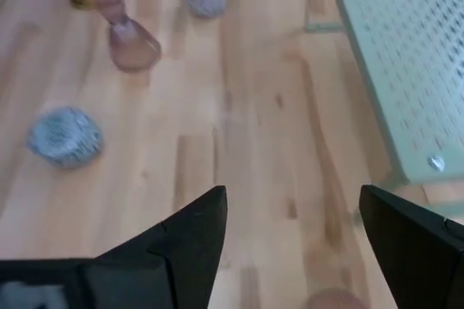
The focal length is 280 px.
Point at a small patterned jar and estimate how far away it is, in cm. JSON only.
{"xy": [65, 136], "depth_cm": 28.9}
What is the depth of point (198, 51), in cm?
40.3
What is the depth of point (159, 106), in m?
0.36
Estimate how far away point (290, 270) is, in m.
0.27
